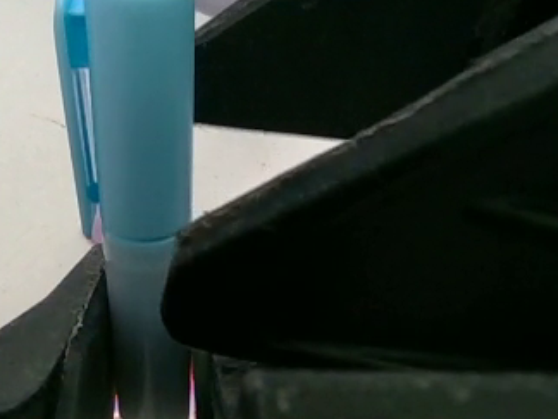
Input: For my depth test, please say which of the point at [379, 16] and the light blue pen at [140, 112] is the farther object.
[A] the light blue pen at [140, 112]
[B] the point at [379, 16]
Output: B
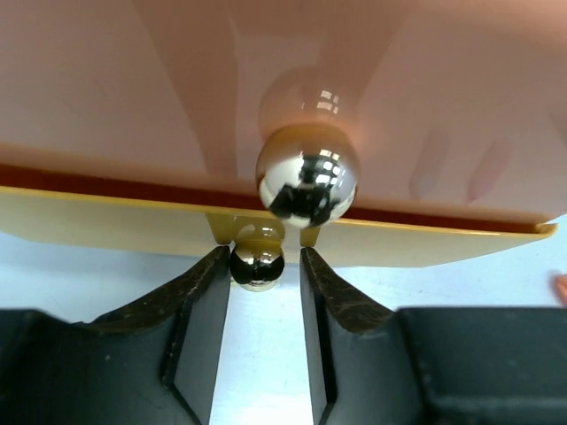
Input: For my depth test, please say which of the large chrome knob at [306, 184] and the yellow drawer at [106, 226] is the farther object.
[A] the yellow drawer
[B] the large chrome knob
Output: A
